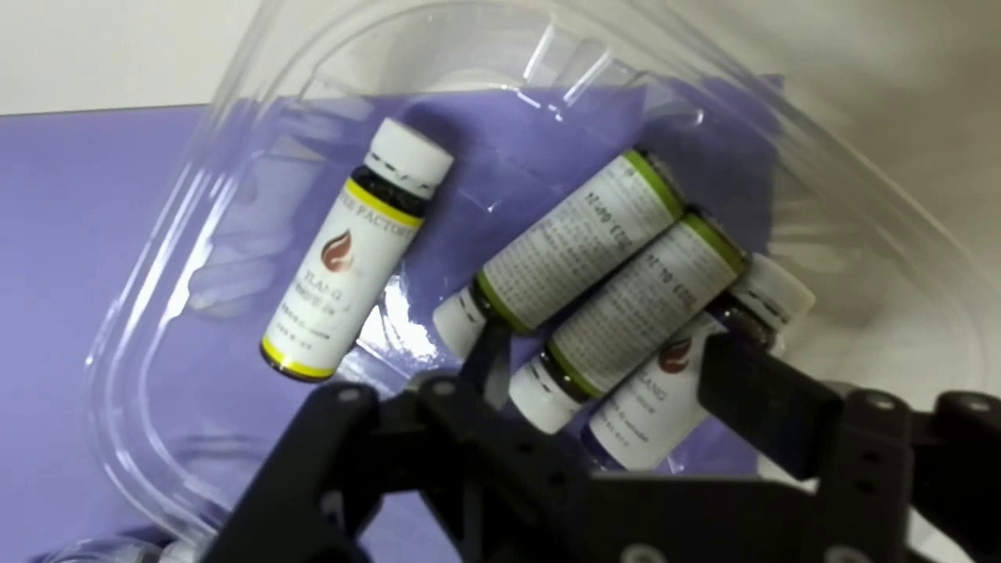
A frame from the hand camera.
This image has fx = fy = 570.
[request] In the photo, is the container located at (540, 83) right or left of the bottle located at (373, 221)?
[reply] Right
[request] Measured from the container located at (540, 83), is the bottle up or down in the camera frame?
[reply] Down
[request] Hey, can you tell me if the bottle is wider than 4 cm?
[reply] No
